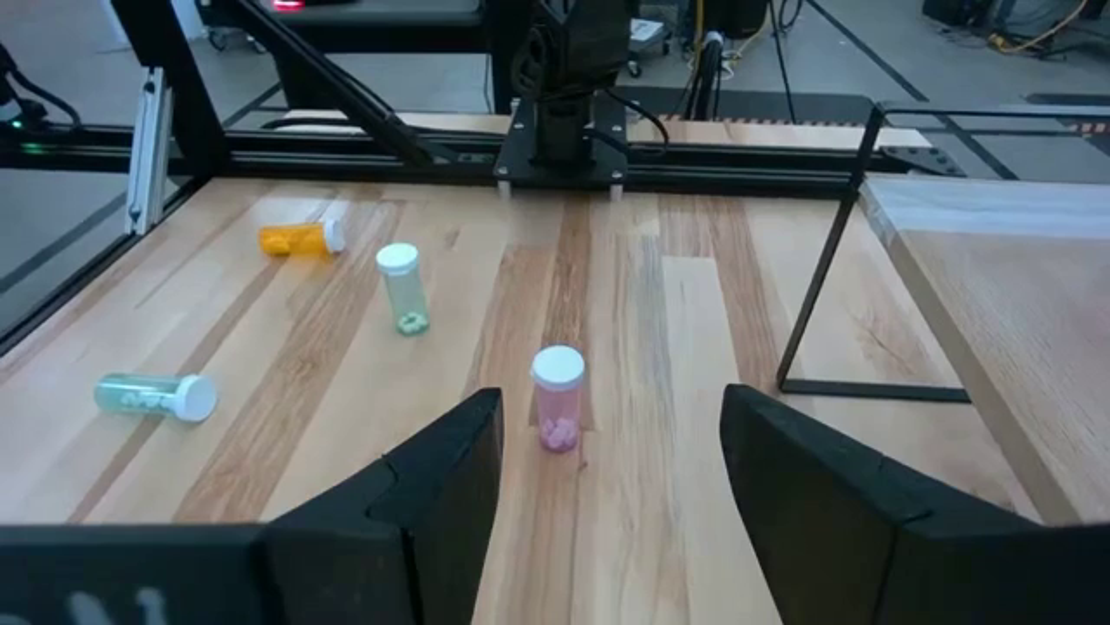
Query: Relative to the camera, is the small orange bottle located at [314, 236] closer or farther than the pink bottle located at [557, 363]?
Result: farther
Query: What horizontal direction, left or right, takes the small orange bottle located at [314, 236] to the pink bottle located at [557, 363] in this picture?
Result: right
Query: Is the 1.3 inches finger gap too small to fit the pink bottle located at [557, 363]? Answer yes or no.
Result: no
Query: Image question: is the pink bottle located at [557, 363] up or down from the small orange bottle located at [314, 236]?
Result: down
